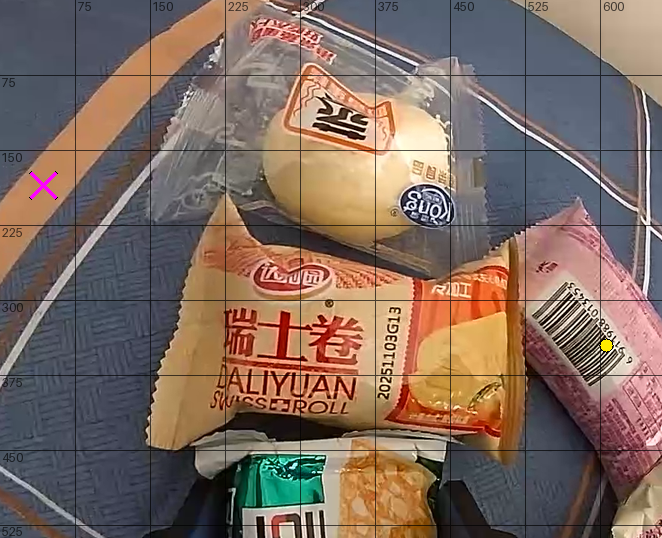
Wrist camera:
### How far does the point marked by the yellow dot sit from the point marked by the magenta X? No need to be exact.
About 20 cm.

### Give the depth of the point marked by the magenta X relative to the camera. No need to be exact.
14 cm from the camera.

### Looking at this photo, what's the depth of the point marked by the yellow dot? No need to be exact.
Roughly 13 cm from the viewpoint.

